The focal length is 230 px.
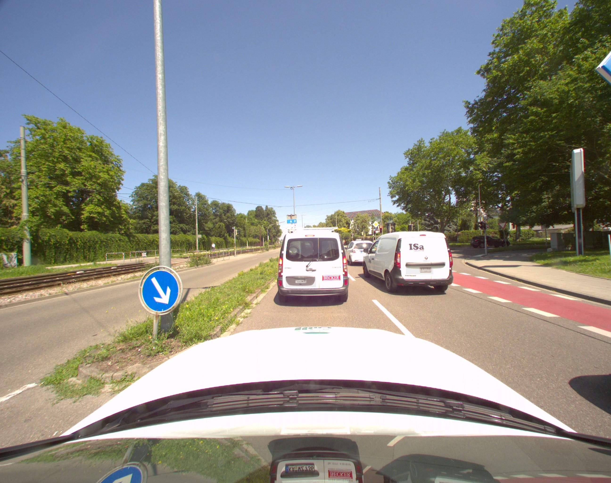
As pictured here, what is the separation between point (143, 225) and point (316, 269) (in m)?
50.6

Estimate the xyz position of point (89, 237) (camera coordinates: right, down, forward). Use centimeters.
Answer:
(-2153, -26, 2237)

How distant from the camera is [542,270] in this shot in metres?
9.43

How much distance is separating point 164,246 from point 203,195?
14.2 metres

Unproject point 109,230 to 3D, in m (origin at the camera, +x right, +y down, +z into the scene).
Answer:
(-23.40, -1.14, 26.74)

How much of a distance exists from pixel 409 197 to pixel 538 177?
1247 inches

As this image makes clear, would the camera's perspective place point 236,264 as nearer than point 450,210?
Yes

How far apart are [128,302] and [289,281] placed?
4.71 m

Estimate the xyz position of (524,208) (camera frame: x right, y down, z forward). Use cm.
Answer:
(1623, -235, 1725)

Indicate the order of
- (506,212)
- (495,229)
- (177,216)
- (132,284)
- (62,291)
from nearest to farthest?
(62,291), (132,284), (506,212), (177,216), (495,229)

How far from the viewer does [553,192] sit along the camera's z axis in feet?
52.6

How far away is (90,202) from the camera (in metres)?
23.8

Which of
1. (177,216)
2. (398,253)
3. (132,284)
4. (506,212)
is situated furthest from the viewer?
(177,216)

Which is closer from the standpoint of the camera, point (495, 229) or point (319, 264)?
point (319, 264)

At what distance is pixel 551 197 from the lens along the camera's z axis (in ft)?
52.0

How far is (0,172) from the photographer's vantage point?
27.7 metres

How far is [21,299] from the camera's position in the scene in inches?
285

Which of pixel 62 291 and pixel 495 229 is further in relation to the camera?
pixel 495 229

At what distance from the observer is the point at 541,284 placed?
718cm

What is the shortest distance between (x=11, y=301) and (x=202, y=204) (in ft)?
131

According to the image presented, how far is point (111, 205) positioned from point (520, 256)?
37.8m

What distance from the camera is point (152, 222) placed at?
46678 mm

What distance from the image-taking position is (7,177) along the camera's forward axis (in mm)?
27075
